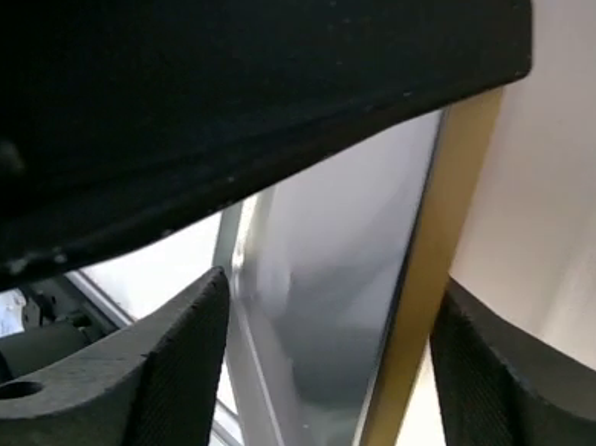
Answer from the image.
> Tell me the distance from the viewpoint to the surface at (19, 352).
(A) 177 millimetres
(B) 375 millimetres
B
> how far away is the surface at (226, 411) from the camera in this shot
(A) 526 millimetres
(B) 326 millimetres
B
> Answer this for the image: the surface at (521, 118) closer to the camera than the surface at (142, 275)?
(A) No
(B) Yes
B
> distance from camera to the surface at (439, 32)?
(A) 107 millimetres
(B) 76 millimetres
B
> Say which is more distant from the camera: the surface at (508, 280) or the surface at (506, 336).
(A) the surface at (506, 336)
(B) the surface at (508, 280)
B
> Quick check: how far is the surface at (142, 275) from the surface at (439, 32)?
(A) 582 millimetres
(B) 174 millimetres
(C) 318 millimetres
C
